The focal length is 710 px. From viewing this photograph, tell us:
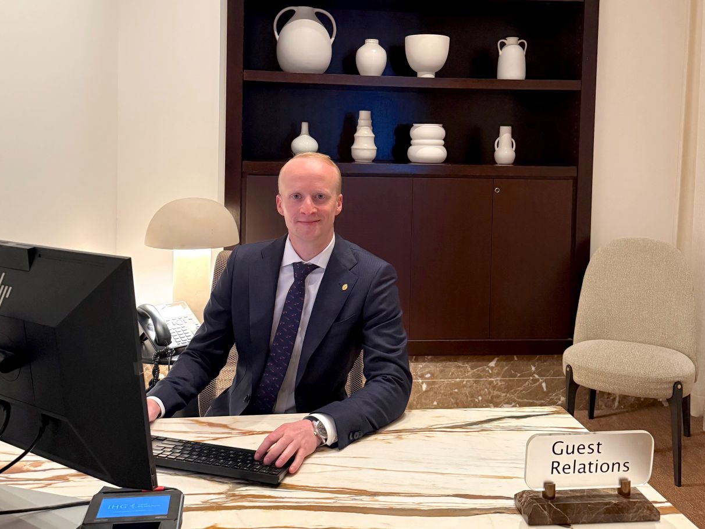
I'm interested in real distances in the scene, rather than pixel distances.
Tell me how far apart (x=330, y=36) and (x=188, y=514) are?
317cm

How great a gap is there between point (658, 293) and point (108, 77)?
2803mm

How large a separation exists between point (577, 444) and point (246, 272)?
1.09 metres

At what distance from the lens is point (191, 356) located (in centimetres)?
195

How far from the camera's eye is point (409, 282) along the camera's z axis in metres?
3.75

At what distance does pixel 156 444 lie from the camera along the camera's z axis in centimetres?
140

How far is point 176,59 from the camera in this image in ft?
11.3

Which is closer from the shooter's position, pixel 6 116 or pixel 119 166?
pixel 6 116

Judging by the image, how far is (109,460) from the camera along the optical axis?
3.48 feet

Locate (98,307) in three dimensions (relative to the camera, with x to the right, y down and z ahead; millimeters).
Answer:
(-356, 60, 1003)

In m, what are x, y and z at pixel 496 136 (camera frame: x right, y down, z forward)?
(0.83, -0.73, 4.09)

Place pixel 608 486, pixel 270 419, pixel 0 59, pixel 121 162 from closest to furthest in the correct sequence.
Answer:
pixel 608 486, pixel 270 419, pixel 0 59, pixel 121 162

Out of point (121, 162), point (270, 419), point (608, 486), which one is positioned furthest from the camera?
point (121, 162)

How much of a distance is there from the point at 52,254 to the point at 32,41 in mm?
1712

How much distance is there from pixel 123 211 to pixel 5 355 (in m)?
2.50

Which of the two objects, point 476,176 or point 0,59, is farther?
point 476,176

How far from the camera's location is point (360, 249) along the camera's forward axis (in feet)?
6.73

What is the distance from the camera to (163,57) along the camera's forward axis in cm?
343

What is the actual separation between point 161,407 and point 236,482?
454 millimetres

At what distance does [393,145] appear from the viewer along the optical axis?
4.05 meters

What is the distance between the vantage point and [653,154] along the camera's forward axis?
12.7ft

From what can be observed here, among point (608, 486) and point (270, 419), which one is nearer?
point (608, 486)

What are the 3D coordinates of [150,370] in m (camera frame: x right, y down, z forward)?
(-1.01, 0.53, 3.58)
